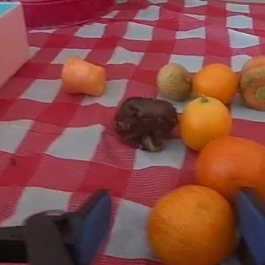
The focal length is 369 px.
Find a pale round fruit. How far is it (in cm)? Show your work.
Position in the image: (174, 81)
Edge pixels: (156, 81), (191, 81)
Size in the image = 191 - 156 = 35 px
Actual size: about 2.5 cm
Distance = focal length * actual size / size in the image = 369 * 2.5 / 35 = 26.4 cm
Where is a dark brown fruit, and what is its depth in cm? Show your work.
Position in the image: (143, 121)
Edge pixels: (114, 118), (175, 128)
Size in the image = sqrt((175 - 114)^2 + (128 - 118)^2) = 62 px
Actual size: about 3.7 cm
Distance = focal length * actual size / size in the image = 369 * 3.7 / 62 = 22.0 cm
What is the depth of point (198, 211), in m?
0.139
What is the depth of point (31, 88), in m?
0.280
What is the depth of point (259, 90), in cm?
24.8
